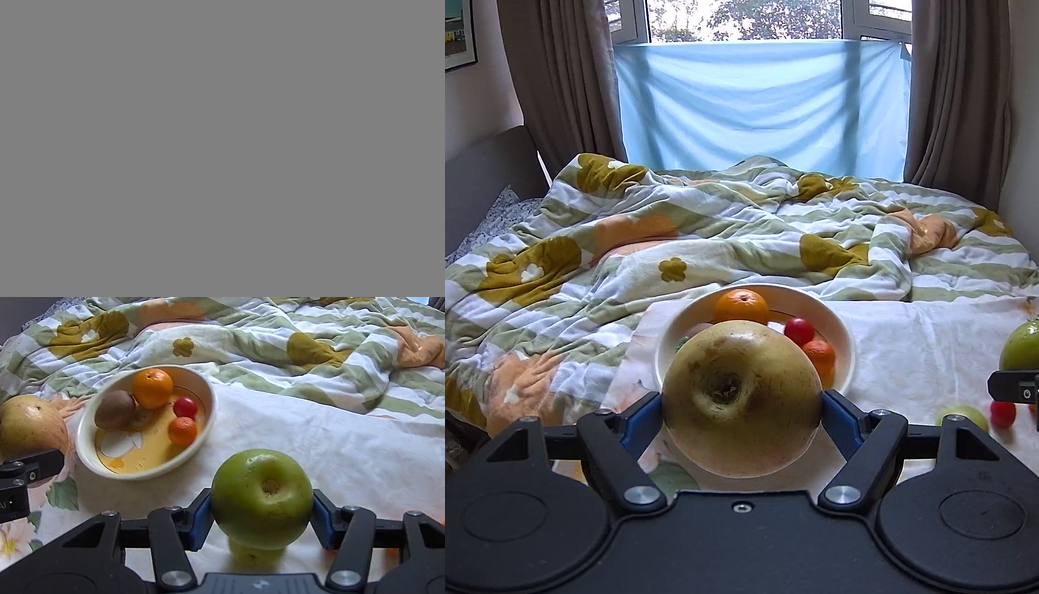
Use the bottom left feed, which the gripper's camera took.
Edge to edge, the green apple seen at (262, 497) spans 0.04 metres.
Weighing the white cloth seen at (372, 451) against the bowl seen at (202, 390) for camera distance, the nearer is the white cloth.
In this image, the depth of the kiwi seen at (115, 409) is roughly 0.34 metres.
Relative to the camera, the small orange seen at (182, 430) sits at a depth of 0.32 metres.
